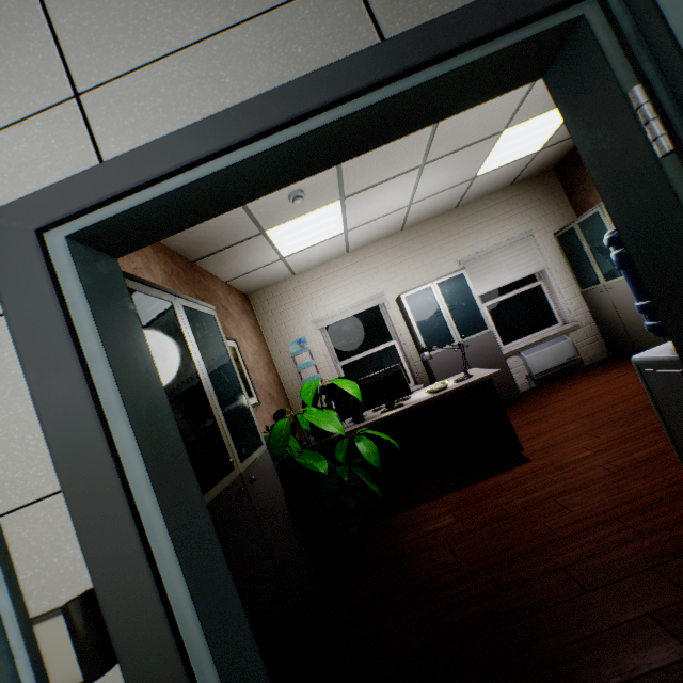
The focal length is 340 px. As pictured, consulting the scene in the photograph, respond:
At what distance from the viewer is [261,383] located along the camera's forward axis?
474cm

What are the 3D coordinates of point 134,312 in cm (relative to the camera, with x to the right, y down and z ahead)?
(-65, -9, 108)

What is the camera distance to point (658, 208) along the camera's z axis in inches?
34.8

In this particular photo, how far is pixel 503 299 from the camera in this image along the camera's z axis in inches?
232

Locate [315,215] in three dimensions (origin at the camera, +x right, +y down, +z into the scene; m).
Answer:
(-0.31, -1.51, 4.09)

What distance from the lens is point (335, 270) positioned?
5.96 metres

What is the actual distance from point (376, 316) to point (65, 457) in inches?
213

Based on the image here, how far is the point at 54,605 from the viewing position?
0.85m

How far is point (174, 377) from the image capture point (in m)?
1.57

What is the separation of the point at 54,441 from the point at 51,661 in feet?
1.64

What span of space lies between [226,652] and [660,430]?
3.52 metres

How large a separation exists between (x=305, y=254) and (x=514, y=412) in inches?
149

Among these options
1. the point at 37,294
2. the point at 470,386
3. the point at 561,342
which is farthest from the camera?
the point at 561,342

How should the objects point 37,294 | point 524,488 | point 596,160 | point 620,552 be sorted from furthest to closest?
point 524,488 → point 620,552 → point 596,160 → point 37,294

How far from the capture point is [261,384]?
4.72m

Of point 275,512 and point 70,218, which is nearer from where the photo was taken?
point 70,218

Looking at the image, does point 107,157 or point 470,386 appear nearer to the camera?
point 107,157

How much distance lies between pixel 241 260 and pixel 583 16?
4130mm

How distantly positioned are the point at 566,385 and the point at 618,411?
1601mm

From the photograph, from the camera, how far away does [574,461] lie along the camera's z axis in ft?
9.48

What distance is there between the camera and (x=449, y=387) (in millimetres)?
3490

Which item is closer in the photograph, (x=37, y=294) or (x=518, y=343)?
(x=37, y=294)

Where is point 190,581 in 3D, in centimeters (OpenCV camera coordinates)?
(-38, 60, 85)
